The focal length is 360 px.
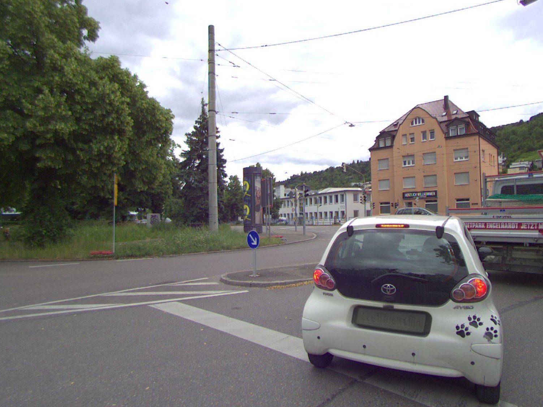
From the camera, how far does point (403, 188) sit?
53934mm

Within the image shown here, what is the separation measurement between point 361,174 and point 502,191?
28600mm

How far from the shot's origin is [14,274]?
30.6 ft

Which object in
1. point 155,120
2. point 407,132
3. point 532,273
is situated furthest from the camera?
point 407,132

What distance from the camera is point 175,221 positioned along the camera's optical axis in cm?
3189

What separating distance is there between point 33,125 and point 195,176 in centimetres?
1712

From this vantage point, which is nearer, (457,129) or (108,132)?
(108,132)

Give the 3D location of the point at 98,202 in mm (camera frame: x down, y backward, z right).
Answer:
(-87, -35732, -17482)

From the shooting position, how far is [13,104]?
48.6ft

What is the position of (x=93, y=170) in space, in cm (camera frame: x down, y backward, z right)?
(-150, -1659, -837)

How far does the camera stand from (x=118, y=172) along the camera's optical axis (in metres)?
18.8

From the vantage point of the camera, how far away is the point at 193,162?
32737 mm

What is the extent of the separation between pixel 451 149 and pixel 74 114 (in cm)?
4830

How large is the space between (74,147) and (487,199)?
15.8 meters

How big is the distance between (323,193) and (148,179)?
61.1 m

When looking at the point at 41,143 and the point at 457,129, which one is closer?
the point at 41,143

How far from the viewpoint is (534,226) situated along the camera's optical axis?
6414 mm

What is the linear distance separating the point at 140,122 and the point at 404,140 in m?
44.8

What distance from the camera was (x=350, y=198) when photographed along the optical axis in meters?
71.8

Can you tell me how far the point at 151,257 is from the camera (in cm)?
1388

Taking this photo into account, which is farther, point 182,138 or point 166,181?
point 166,181

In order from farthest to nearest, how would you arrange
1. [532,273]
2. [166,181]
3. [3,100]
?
[166,181], [3,100], [532,273]

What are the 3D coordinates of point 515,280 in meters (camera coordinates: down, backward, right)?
(1.51, -7.24, 4.93)
